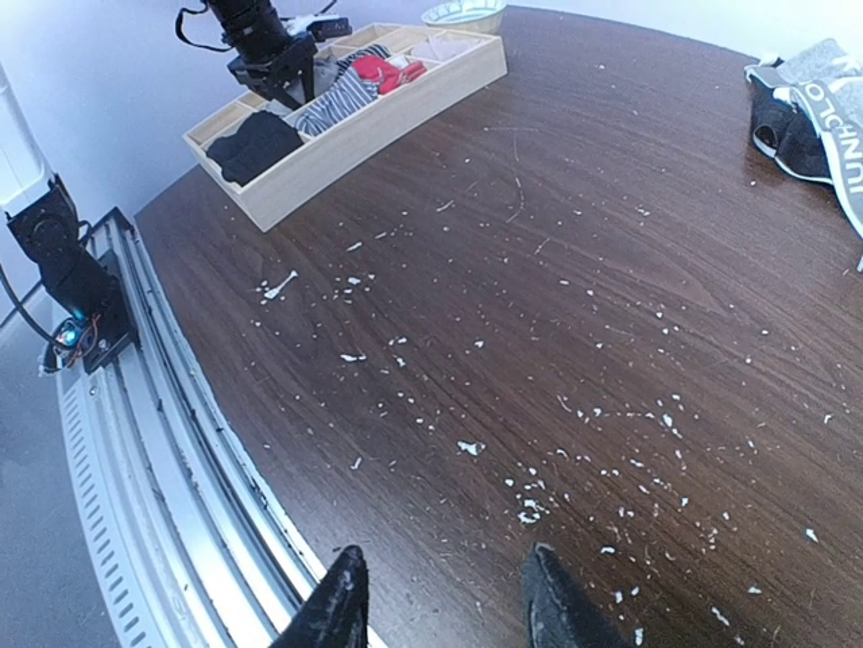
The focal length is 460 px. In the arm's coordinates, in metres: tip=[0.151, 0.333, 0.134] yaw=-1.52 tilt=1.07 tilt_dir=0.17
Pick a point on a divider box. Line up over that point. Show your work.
Divider box: at (337, 135)
Where the gripper would land: (505, 593)
Gap right in the image: about -0.115 m
Gap up in the image: about 0.372 m
Image right, in the arm's axes = (cos(yaw), sin(yaw)) = (cos(-1.52), sin(-1.52)) = (0.051, -0.999)
Image up, in the arm's axes = (-sin(yaw), cos(yaw)) = (0.999, 0.051)
Move = gap right * image right + gap up * image up = -0.115 * (0.051, -0.999) + 0.372 * (0.999, 0.051) = (0.366, 0.134) m
Goal = tip + move = (0.151, 0.333) + (0.366, 0.134) = (0.517, 0.467) m
Distance to move = sqrt(0.366^2 + 0.134^2) = 0.390 m
Lined up to begin with (within 0.02 m)? 0.390 >= 0.02, so no
